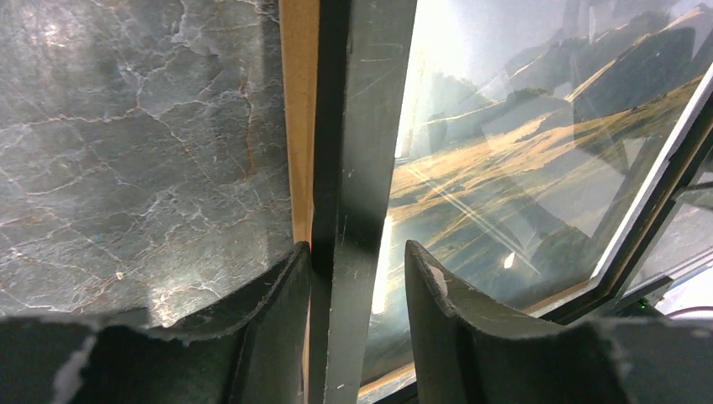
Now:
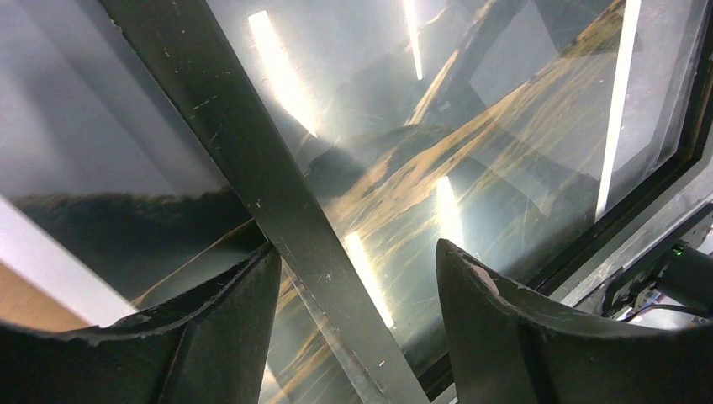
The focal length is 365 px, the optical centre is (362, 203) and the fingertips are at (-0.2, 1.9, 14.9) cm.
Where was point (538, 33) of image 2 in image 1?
[653, 76]
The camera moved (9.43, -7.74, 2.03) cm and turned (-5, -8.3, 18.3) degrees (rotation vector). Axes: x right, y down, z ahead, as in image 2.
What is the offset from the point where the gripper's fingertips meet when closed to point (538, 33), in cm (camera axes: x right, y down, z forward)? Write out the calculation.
In image 1: (653, 76)
Lens distortion: small
Corrected for the turn = (653, 76) rotated by (5, 8.3, -18.3) degrees = (695, -93)
Parallax in x = 695 − 538 = 157 px
Pixels from centre = 695 − 362 = 333 px
Depth = (focal length × move right − pixels from centre × move ahead) ÷ parallax = (365 × 9.43 − 333 × 2.03) ÷ 157 = (3441.95 − 675.99) ÷ 157 = 2765.96 ÷ 157 = 17.6 cm
Right of the camera ≈ 8.6 cm
Down from the camera ≈ -8.3 cm
From the fingertips = (right, down, depth) − fingertips = (8.6, -8.3, 17.6) − (-0.2, 1.9, 14.9) = (8.8, -10.2, 2.7) cm
Between the fingers? no
